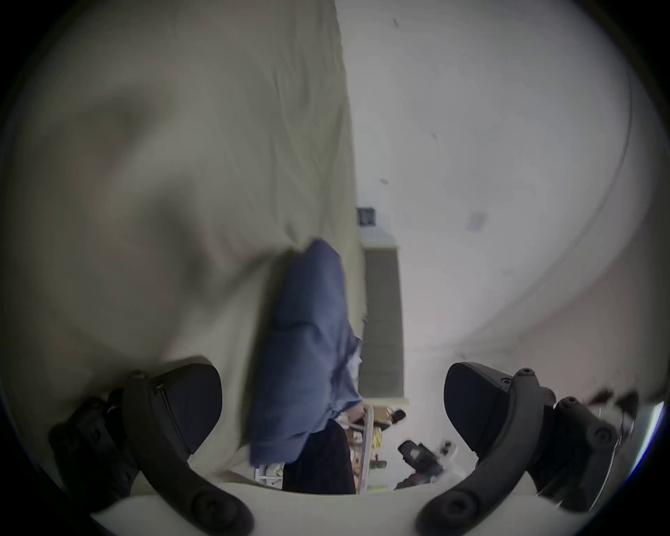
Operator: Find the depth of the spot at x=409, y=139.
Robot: Estimated at 0.905 metres.
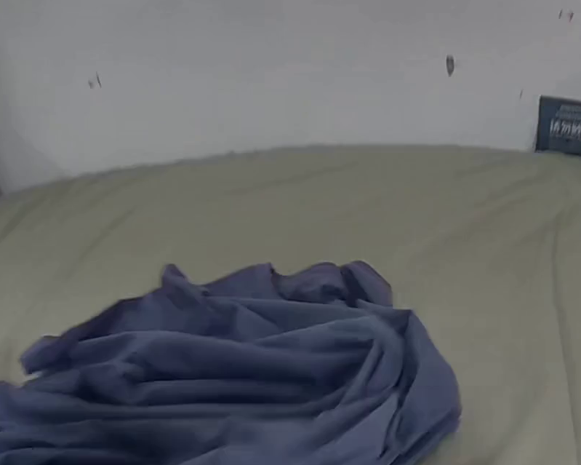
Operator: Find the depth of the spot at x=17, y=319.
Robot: Estimated at 0.488 metres.
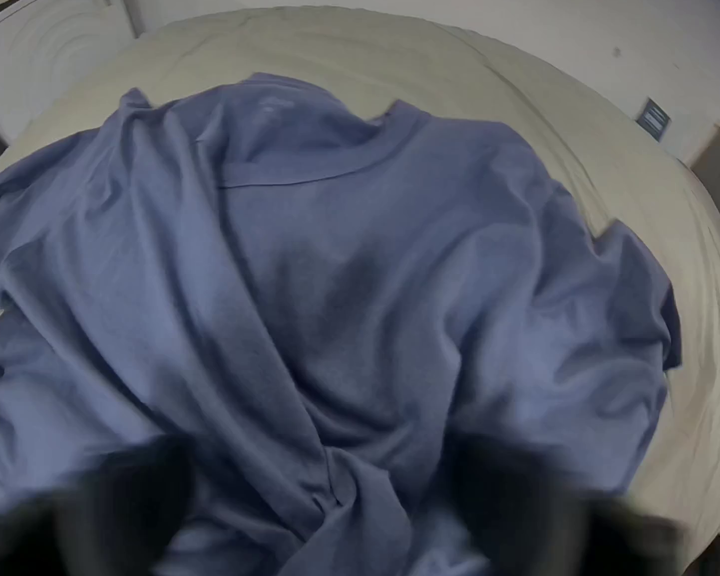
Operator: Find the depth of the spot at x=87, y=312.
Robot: Estimated at 0.123 metres.
